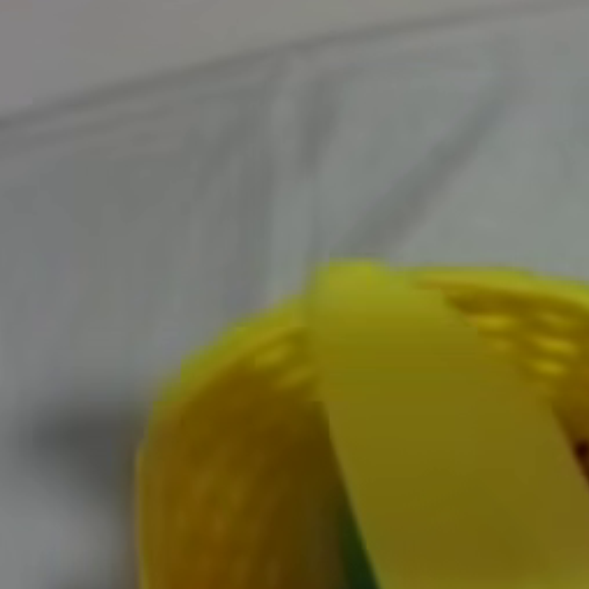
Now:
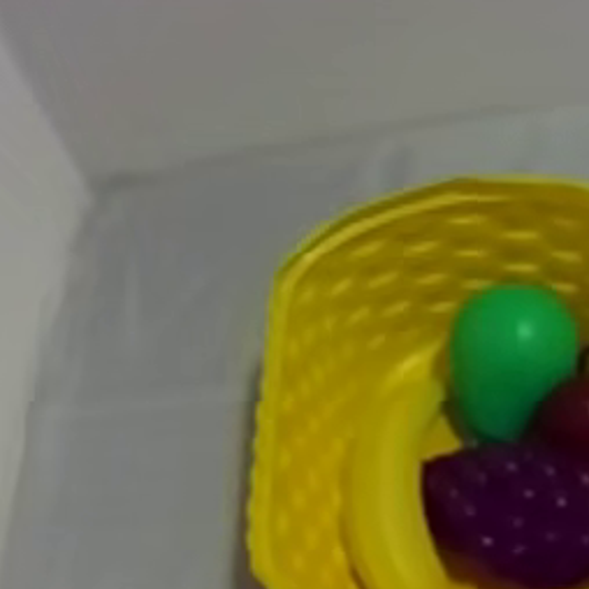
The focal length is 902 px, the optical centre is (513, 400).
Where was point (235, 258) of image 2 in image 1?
[108, 270]
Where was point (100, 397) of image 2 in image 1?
out of view
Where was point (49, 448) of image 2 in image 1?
out of view
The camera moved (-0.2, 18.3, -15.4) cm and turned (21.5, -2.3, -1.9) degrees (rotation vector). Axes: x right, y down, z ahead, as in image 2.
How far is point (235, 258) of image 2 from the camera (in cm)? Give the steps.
In image 1: (108, 270)
Lens distortion: too large to triangulate
Depth by eye ≈ 57.8 cm
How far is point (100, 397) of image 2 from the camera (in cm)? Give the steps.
In image 1: out of view, so can't triangulate
Depth by eye ≈ 52.6 cm
